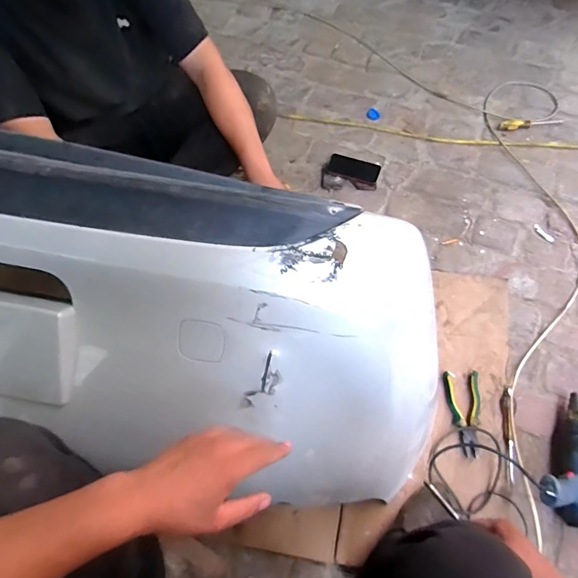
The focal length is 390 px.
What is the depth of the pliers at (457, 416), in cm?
91.1
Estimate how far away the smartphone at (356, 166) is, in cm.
118.6
